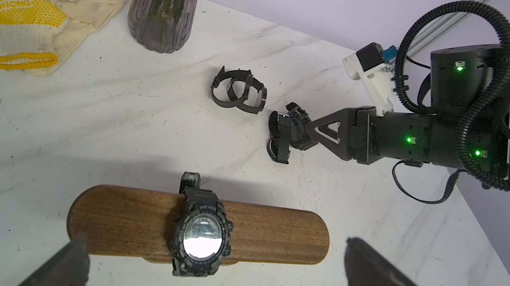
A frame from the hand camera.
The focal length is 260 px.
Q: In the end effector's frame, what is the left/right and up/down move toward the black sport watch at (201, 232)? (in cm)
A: left: 1.5, then down: 9.3
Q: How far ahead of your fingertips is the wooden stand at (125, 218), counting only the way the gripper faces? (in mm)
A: 85
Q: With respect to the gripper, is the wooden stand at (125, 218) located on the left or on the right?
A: left
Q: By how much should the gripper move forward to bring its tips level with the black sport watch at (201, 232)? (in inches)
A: 3.3
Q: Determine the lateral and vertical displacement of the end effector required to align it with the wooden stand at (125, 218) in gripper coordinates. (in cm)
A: left: 7.6, then down: 8.0
